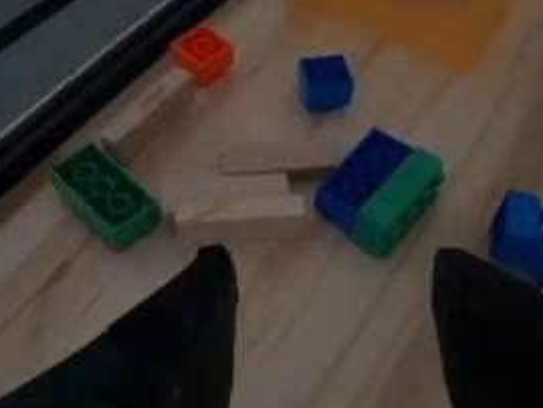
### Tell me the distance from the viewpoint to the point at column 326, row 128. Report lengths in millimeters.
Approximately 439mm.

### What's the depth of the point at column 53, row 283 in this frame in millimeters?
Approximately 364mm.

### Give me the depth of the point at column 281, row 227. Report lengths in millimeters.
Approximately 374mm.

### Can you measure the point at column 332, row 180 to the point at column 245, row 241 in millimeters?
Approximately 62mm.

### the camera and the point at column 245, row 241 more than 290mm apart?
Yes.

